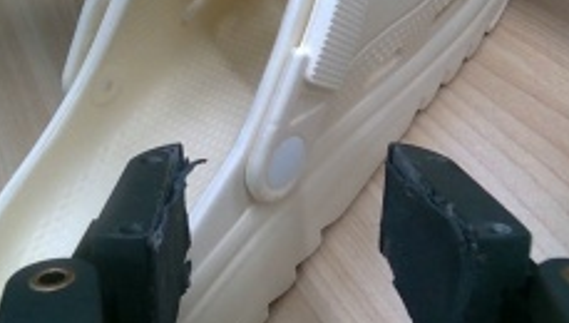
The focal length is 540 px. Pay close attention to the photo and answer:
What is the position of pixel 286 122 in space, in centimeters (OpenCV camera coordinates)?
(0.0, -1.0, 14.2)

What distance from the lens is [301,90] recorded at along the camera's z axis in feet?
0.47

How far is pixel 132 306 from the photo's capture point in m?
0.07

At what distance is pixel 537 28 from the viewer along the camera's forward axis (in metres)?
0.22

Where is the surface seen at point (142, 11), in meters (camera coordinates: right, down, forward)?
(-0.051, -0.054, 0.189)

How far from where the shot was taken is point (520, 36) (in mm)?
223

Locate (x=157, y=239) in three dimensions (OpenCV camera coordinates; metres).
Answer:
(-0.017, 0.011, 0.072)

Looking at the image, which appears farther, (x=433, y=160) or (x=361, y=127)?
(x=361, y=127)

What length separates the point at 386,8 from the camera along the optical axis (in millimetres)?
164

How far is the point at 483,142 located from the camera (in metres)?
0.20

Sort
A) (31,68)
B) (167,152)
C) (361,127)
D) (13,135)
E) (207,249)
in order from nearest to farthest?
(167,152), (207,249), (361,127), (13,135), (31,68)

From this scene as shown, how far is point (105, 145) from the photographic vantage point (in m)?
0.20

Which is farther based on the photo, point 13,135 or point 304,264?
point 13,135

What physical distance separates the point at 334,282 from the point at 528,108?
0.10m

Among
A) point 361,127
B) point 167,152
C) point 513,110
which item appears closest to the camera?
point 167,152

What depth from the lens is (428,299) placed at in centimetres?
8.6

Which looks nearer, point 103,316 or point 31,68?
point 103,316

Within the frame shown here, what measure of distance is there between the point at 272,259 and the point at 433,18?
0.10 metres

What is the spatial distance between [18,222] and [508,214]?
0.548 feet

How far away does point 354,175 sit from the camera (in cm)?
18.9

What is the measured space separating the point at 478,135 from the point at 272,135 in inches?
3.85

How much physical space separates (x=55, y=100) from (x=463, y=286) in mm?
239

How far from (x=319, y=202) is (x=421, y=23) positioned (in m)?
0.07
